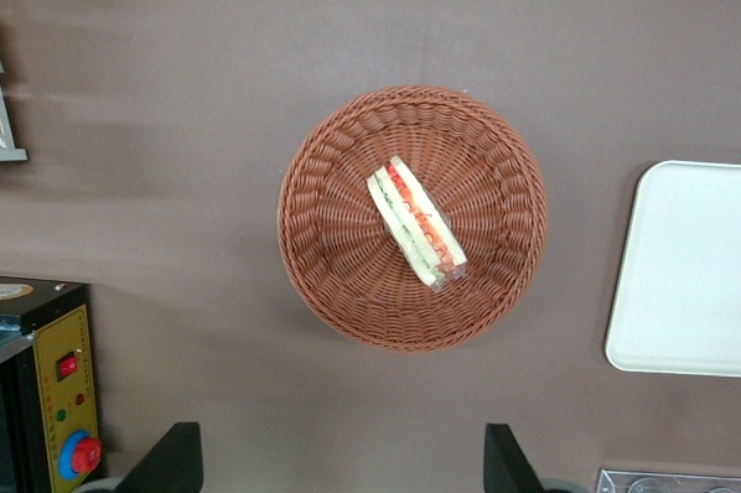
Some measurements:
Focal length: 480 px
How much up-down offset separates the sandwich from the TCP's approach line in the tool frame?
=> Around 2.1 inches up, I think.
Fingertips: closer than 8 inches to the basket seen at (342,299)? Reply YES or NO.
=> NO
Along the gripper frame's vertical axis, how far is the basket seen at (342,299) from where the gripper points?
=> Go 1.7 inches down.
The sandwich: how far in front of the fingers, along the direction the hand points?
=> Close to 13.2 inches.
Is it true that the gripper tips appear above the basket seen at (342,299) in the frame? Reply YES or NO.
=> NO.
